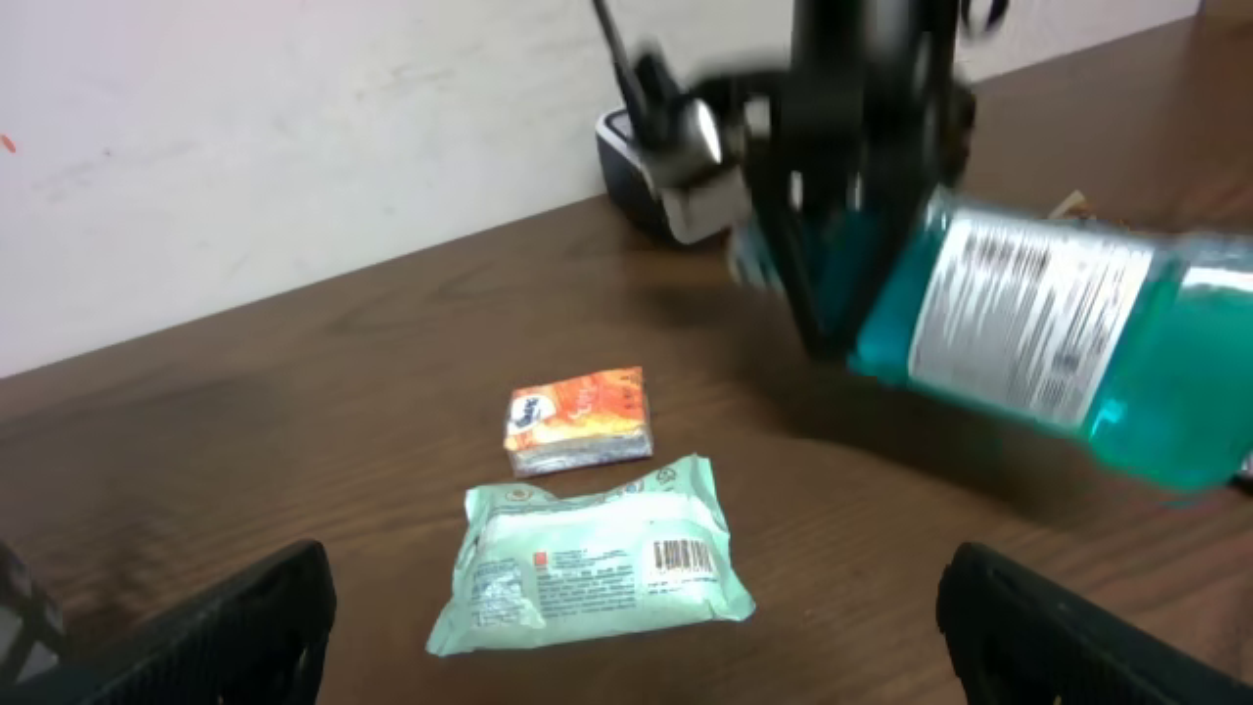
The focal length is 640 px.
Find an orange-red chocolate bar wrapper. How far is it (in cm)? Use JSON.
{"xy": [576, 423], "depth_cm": 32.2}
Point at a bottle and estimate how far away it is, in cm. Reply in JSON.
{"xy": [1067, 324], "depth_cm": 20.1}
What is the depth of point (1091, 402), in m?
0.205
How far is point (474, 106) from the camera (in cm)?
54.7
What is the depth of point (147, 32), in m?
0.446
